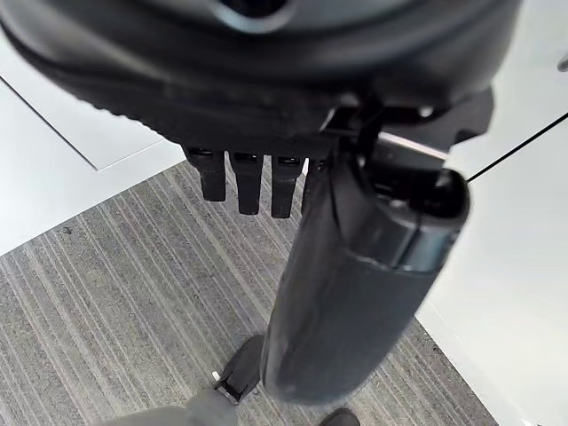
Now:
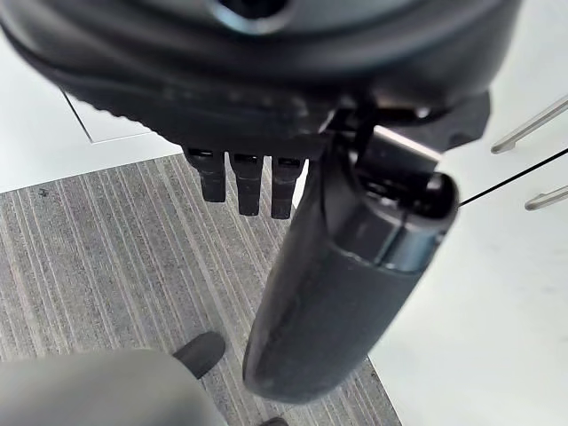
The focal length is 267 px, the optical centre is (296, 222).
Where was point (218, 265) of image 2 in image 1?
[249, 266]
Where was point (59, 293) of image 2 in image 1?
[106, 324]
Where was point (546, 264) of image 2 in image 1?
out of view
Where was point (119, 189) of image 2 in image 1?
[136, 210]
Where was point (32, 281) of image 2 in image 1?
[79, 318]
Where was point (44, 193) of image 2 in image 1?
[69, 231]
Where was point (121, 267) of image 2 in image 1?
[156, 287]
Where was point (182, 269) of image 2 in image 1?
[215, 277]
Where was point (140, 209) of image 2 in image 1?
[161, 226]
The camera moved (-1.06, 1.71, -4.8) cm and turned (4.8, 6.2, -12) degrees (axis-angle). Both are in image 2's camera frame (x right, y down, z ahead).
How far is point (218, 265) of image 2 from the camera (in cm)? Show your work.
Same point in image 1: (249, 266)
Lens distortion: small
With the camera's turn undone = (249, 266) rotated by (-4.8, -6.2, 12) degrees = (207, 276)
Parallax in x = 207 - 218 = -11 px
Pixels from centre = 207 - 296 = -89 px
Depth = (focal length * move right - pixels from centre * move ahead) / parallax = (267 * (-1.06) - (-89) * (-4.8)) / (-11) = (-283.02 - 427.2) / (-11) = -710.22 / (-11) = 64.6 cm
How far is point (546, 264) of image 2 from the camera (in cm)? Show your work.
Same point in image 1: out of view, so can't triangulate
Depth: about 25.7 cm
